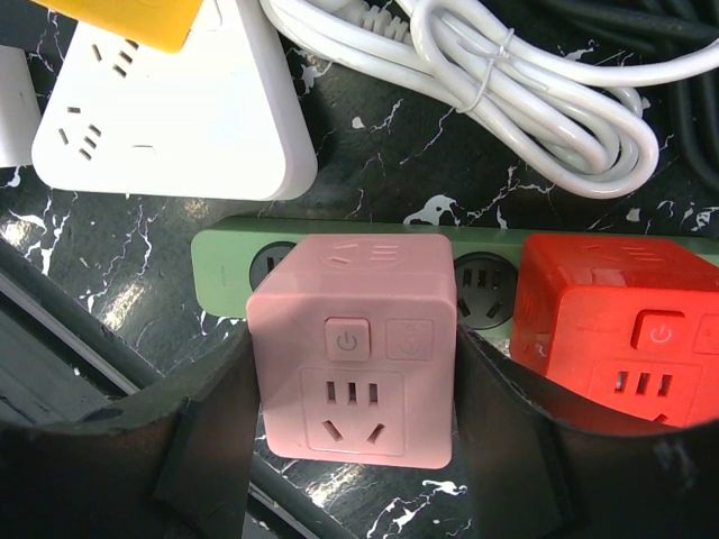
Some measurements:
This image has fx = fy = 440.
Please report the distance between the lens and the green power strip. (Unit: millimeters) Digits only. 209
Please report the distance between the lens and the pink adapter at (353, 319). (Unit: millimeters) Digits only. 118
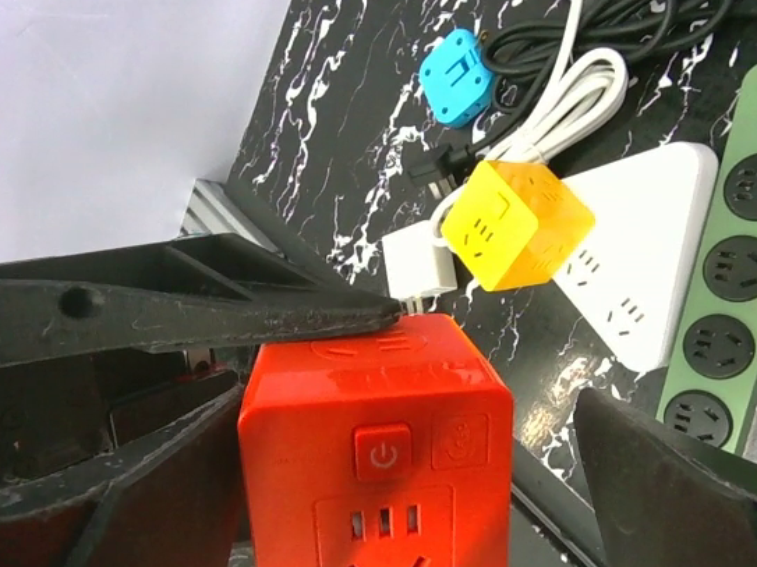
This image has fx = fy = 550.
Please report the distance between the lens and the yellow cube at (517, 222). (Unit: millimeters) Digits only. 313
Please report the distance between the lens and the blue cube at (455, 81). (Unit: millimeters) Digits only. 433
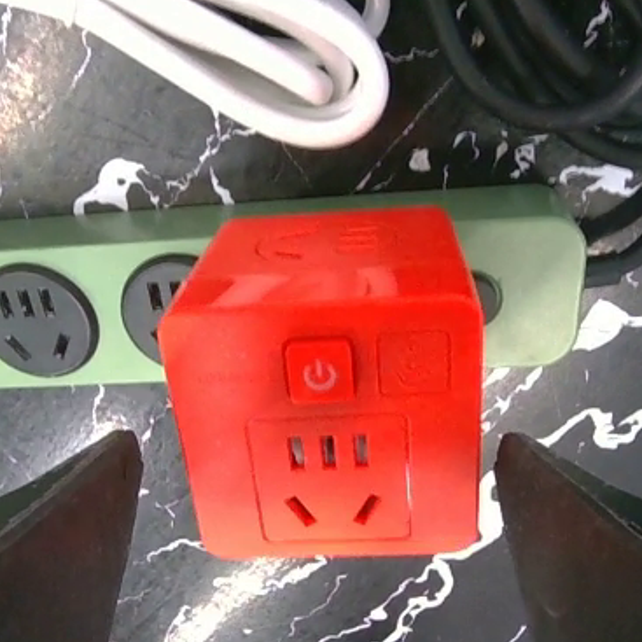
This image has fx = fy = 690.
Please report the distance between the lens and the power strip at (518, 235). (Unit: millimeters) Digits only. 178
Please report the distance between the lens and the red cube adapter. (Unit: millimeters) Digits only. 127
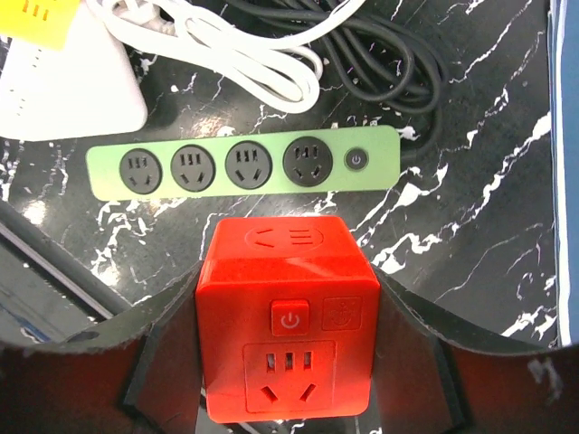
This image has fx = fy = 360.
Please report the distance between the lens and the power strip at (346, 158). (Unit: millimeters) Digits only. 254
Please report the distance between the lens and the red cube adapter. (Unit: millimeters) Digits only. 107
